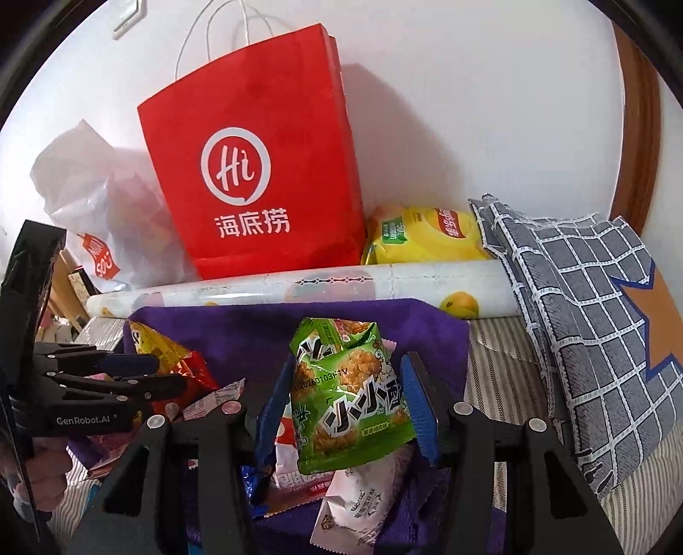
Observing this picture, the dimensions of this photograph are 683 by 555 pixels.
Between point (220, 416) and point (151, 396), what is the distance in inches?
4.15

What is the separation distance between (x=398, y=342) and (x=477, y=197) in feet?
0.820

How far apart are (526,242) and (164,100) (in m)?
0.377

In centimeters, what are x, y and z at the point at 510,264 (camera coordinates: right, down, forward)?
(16.0, -2.6, 22.1)

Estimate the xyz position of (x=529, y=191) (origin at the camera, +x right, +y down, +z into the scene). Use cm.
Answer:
(26.7, -14.5, 29.6)

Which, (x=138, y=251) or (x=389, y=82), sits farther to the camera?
(x=138, y=251)

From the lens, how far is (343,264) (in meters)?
0.279

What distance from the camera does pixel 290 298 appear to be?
237 mm

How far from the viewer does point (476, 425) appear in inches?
2.58

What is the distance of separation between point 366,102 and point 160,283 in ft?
1.210

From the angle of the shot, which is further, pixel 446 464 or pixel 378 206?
pixel 378 206

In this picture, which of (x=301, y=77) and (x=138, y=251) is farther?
(x=138, y=251)

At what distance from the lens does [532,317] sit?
18.4 centimetres

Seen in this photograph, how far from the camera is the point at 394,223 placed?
29.7 cm

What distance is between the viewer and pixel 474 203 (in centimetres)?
30.6

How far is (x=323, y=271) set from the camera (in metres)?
0.251

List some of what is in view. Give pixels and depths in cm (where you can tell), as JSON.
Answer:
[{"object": "tall red paper carrier bag", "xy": [260, 179], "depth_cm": 22.7}, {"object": "pink-and-white wrapper", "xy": [354, 503], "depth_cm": 9.8}, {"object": "green foil snack packet", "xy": [348, 392], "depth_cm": 10.0}, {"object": "yellow crisp bag", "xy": [422, 235], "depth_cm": 28.1}, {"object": "rolled white printed sheet", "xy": [341, 286], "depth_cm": 23.6}, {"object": "grey checked cushion", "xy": [598, 308]}]

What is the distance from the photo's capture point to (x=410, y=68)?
221 millimetres
